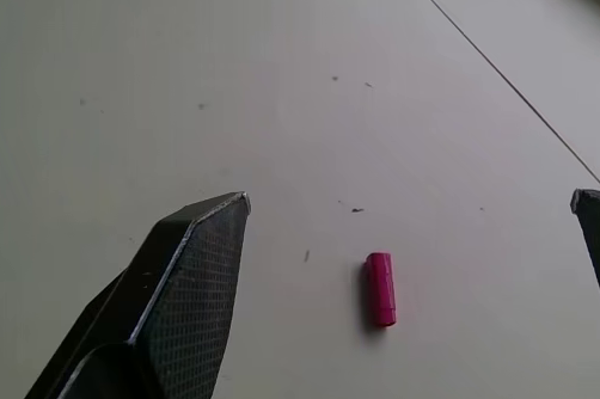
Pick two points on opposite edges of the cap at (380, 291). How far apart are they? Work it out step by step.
Real span: about 3.3 cm
Endpoints: (377, 252), (384, 327)
Span in pixels = sqrt((384 - 377)^2 + (327 - 252)^2) = 75 px
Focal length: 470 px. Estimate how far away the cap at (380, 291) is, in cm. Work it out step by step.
Distance from the camera = focal length * real span / span in pixels = 470 * 3.3 / 75 = 20.7 cm
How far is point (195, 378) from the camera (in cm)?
7.1
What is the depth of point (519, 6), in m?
0.398
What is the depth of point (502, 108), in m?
0.315
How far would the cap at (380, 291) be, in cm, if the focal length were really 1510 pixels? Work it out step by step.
Distance from the camera = focal length * real span / span in pixels = 1510 * 3.3 / 75 = 66.4 cm
